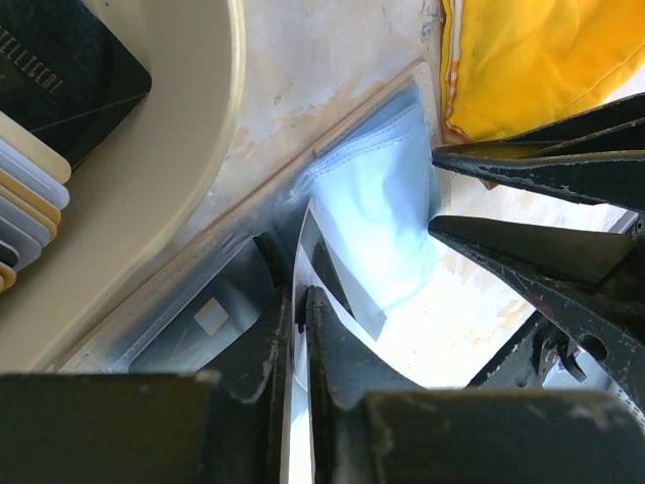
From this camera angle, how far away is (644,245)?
166mm

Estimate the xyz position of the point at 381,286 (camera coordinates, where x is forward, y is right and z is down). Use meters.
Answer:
(0.195, 0.025, 0.019)

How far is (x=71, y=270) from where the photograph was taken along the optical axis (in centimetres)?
7.7

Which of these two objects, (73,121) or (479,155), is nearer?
(73,121)

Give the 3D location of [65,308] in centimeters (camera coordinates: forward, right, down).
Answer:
(7.1, -4.3, 1.1)

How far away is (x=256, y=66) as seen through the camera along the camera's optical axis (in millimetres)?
121

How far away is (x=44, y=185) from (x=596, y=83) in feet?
0.703

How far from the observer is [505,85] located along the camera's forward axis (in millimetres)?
190

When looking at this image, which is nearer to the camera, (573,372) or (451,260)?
(451,260)

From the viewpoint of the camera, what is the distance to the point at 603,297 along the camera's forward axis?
144 millimetres

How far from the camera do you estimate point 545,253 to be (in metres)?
0.166

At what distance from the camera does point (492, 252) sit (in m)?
0.169

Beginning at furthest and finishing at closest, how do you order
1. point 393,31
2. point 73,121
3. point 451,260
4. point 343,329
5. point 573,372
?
point 573,372
point 451,260
point 393,31
point 343,329
point 73,121

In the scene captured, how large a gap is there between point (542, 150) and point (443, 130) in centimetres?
4.2

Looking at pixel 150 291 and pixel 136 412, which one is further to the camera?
pixel 150 291

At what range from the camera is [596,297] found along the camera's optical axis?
14.4cm

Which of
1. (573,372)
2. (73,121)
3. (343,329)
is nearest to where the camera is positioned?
(73,121)

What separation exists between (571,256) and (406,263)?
6.3 centimetres

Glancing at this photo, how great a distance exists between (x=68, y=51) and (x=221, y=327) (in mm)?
84

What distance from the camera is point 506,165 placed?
154 millimetres

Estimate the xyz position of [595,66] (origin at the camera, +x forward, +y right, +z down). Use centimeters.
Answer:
(20.0, 12.0, -7.7)

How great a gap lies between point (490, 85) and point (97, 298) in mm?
174
